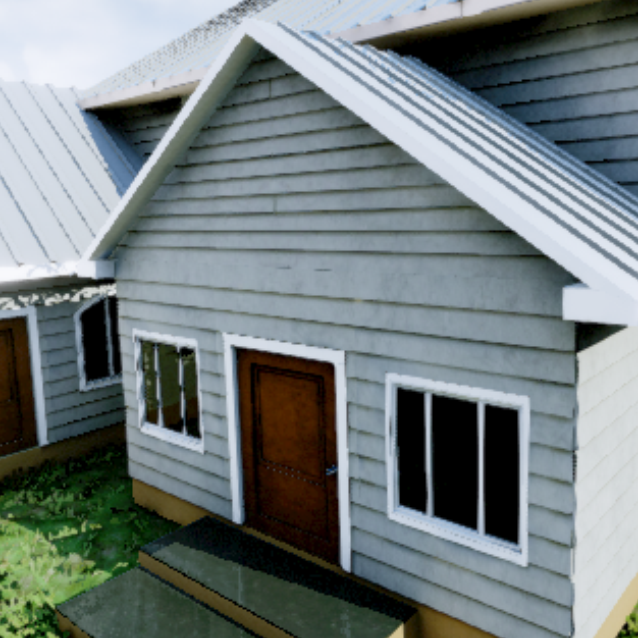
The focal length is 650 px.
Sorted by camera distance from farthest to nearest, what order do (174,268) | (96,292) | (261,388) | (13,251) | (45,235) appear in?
(96,292)
(45,235)
(13,251)
(174,268)
(261,388)

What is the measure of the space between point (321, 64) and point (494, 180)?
1.93m

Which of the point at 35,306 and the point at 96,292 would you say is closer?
the point at 35,306

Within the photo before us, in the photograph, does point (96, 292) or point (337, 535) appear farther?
point (96, 292)

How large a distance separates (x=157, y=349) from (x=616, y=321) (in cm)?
568

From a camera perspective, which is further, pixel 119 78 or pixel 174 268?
pixel 119 78

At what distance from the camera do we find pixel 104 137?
12.6 meters

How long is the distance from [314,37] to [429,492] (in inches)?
182

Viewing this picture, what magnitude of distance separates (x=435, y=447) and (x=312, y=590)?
199 centimetres

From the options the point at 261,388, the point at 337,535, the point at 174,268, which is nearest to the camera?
the point at 337,535

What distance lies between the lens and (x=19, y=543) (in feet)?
27.1

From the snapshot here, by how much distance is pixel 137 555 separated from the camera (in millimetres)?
7904

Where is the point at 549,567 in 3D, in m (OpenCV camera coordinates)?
(1.78, 1.92, 5.20)

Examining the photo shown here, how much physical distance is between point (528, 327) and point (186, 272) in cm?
415

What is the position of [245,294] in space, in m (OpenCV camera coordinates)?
(-0.80, -0.28, 7.01)

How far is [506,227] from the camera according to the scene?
197 inches

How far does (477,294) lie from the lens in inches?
206

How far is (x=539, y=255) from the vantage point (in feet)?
16.0

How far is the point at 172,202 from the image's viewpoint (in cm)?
764

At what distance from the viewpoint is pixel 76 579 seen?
7424mm

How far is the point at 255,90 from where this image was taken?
648 cm

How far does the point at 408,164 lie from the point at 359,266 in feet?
3.38

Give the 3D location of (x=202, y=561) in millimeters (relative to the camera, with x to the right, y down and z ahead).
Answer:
(-1250, 2565, 7050)
